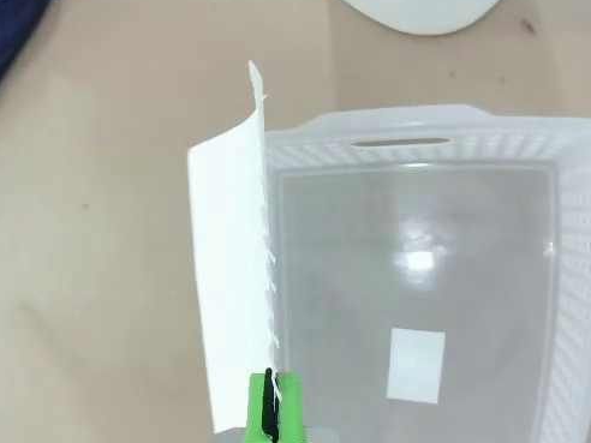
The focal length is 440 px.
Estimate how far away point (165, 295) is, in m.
0.35
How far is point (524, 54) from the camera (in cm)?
22.4
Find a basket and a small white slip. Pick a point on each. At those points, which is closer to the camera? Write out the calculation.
Basket: pixel (584, 285), depth ≈ 19.0 cm
Small white slip: pixel (416, 365), depth ≈ 28.1 cm
Compare the depths: 19.0 < 28.1
Answer: basket
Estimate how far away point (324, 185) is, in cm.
28.7
